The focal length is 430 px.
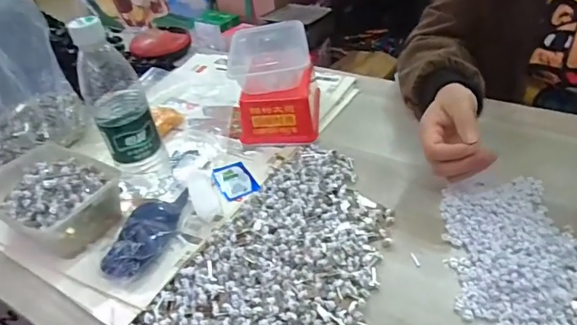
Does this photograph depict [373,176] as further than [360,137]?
No

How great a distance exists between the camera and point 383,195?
1.753 ft

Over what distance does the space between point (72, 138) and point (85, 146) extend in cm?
2.2

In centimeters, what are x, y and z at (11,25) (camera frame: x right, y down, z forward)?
(-36.2, -17.9, 56.6)

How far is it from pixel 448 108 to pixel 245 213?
0.876 feet

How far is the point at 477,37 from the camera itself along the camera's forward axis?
0.726 meters

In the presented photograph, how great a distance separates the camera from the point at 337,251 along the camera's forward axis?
45.3 centimetres

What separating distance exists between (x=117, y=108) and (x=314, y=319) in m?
0.322

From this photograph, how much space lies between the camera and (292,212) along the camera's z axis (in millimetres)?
510

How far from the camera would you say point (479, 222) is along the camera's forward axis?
467 millimetres

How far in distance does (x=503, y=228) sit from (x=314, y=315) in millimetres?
219

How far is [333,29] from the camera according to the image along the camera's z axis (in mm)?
2088

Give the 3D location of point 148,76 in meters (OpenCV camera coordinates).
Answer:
(-0.254, -0.157, 0.785)

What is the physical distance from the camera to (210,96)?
755 millimetres

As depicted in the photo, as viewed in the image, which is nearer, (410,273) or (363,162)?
(410,273)

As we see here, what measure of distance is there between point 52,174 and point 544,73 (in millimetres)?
745

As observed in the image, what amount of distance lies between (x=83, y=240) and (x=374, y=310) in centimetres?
32.9

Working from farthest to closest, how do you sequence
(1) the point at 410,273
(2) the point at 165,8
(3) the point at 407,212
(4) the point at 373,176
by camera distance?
(2) the point at 165,8
(4) the point at 373,176
(3) the point at 407,212
(1) the point at 410,273

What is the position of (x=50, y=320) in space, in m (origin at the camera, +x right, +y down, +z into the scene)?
(-0.238, 0.157, 0.432)

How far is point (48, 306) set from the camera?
442mm

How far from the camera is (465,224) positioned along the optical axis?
0.473 meters

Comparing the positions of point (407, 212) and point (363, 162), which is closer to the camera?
point (407, 212)

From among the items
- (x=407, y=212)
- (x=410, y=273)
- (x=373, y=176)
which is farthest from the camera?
(x=373, y=176)
